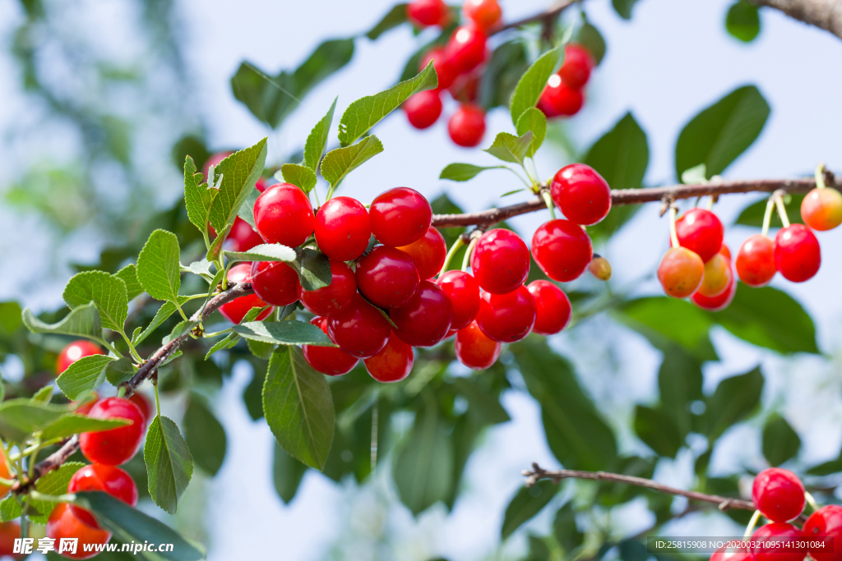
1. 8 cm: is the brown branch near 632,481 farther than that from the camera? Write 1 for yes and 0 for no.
1
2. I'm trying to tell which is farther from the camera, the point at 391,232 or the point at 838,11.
The point at 838,11.
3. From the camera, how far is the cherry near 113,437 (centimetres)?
17.5 cm.
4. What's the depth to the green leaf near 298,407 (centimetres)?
19.2 cm.
